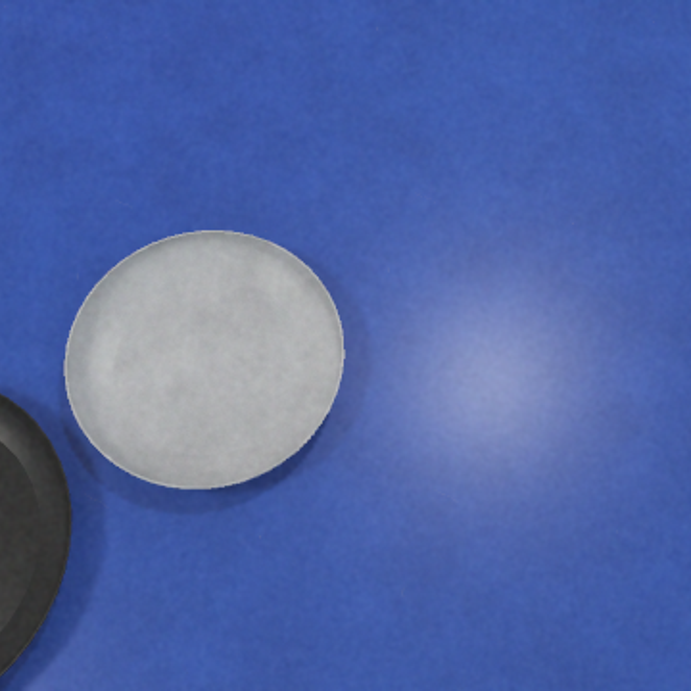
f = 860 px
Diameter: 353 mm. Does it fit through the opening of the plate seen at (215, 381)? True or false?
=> false
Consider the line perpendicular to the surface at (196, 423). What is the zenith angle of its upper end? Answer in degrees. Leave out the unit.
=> 0
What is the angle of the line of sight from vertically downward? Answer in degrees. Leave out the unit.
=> 23
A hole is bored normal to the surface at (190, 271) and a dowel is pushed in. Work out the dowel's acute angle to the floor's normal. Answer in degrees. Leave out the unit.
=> 21
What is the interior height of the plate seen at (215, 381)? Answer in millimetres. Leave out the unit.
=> 23
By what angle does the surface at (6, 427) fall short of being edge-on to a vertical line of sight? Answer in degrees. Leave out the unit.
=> 67
